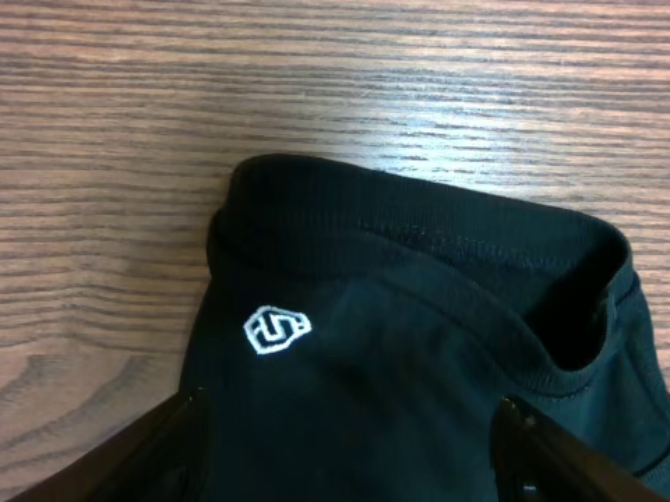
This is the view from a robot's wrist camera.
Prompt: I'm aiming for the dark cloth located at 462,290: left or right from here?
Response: Right

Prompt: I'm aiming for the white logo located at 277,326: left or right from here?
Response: Left

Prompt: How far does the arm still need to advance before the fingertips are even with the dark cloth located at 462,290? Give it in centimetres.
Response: Roughly 5.3 centimetres

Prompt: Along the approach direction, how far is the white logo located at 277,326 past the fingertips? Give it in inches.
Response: Roughly 1.8 inches

